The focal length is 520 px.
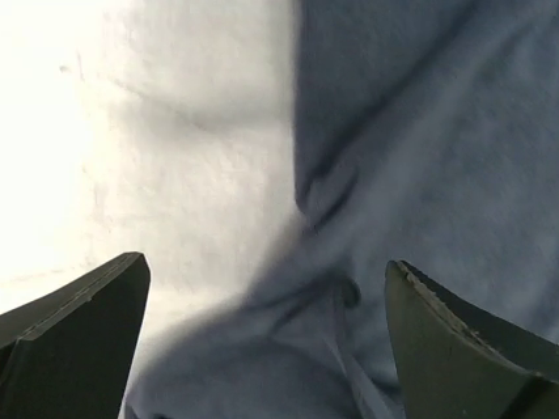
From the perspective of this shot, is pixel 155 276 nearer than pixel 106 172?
No

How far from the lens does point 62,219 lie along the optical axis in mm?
237

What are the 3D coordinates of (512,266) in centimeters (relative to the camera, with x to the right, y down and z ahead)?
(13.3, 3.2, 29.1)

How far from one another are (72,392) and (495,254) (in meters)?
0.247

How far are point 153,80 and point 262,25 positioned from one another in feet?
0.169

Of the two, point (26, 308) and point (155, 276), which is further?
point (155, 276)

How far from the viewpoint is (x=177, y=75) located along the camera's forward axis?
8.63 inches

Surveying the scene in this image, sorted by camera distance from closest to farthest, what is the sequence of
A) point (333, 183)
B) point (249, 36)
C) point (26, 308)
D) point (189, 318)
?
point (26, 308), point (249, 36), point (333, 183), point (189, 318)

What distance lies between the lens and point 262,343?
0.917 ft

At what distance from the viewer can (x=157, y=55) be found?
0.215m

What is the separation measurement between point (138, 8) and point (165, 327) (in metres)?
0.157

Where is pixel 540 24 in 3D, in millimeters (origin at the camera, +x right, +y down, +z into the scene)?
(120, -86, 236)

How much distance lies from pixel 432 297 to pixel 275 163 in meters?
0.144

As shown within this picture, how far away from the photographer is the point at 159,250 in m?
0.251

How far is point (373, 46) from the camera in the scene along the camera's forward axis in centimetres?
22.5

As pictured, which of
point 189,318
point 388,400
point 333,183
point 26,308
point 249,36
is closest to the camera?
point 26,308

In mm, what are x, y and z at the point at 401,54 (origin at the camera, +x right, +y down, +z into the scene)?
(54, -69, 228)

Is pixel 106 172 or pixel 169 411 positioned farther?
pixel 169 411

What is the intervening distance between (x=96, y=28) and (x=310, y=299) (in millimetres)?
165

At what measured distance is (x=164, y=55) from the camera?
215 millimetres

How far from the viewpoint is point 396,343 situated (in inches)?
5.25

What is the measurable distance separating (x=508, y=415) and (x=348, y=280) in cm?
20.8

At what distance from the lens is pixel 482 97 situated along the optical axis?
0.806ft
